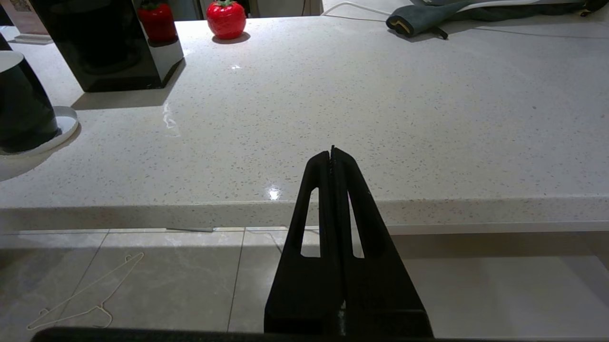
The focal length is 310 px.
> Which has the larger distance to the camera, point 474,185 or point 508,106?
point 508,106
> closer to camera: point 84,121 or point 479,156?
point 479,156
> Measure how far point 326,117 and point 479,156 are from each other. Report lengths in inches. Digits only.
6.9
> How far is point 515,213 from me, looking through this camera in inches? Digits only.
11.4
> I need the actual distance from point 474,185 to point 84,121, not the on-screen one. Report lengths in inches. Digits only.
18.8
